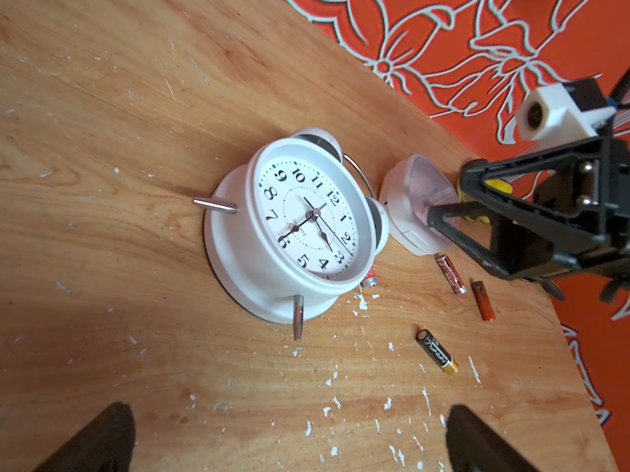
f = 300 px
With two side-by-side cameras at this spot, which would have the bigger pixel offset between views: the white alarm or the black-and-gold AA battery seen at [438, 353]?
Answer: The white alarm.
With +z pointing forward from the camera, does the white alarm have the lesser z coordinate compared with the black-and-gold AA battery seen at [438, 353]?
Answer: Yes.
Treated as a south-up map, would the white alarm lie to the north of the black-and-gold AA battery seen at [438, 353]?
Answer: No.
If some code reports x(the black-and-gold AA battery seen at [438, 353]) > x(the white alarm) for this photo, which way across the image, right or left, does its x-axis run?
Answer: Right.
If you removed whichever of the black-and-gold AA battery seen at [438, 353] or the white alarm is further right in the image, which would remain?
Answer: The white alarm.
